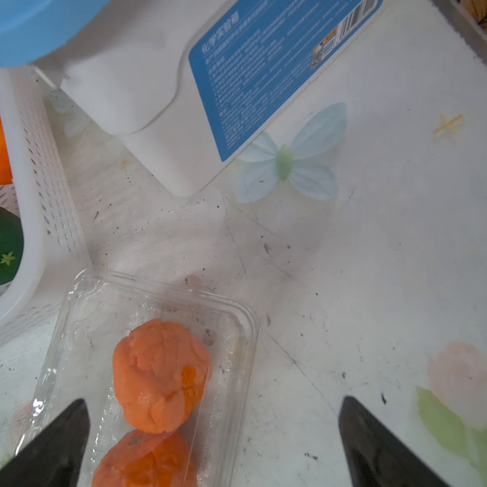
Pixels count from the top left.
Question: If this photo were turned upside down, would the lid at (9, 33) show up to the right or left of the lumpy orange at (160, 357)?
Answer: Right.

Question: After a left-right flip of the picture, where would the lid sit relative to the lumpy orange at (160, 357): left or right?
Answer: Right.

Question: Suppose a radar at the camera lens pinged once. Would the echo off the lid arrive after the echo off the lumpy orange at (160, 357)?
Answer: No.

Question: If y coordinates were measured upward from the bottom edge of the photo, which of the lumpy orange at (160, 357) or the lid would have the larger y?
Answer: The lid.

